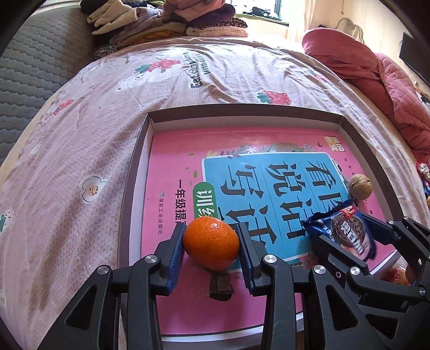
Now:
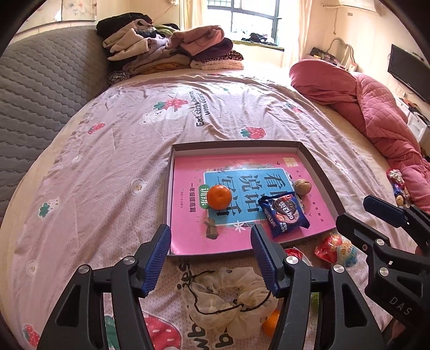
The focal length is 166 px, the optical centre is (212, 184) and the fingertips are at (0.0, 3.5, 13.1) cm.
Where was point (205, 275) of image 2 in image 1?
out of view
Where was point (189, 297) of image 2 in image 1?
out of view
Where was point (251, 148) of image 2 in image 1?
[279, 118]
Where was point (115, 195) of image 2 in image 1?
[62, 205]
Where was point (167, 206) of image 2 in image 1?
[131, 230]
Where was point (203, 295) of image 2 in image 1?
out of view
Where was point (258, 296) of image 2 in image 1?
out of view
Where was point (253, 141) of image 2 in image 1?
[280, 107]
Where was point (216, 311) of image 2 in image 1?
out of view
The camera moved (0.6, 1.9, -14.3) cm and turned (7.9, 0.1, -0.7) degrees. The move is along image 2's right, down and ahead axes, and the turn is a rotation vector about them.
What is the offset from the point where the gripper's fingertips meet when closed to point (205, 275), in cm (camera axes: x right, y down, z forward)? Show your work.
Same point in image 1: out of view, so can't triangulate
Depth ≈ 18.5 cm
Right of the camera ≈ -0.9 cm
Down from the camera ≈ 11.4 cm
From the fingertips = (right, down, depth) - fingertips = (-0.9, 11.4, 18.5) - (0.0, 3.5, 13.1) = (-0.9, 7.9, 5.4) cm
Between the fingers? no
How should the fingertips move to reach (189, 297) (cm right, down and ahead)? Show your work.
Same point in image 1: out of view, so can't triangulate
Depth ≈ 15.9 cm
Right of the camera ≈ -2.6 cm
Down from the camera ≈ 13.1 cm
From the fingertips = (right, down, depth) - fingertips = (-2.6, 13.1, 15.9) - (0.0, 3.5, 13.1) = (-2.6, 9.6, 2.8) cm
Between the fingers? no
